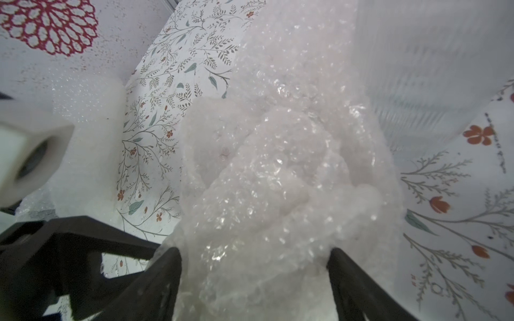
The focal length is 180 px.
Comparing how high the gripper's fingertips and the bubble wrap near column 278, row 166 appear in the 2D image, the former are lower.
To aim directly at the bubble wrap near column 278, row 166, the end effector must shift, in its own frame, up.
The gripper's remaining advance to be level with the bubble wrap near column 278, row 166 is 0.027 meters.
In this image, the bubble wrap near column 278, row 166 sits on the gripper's right.
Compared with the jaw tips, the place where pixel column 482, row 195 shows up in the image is higher.
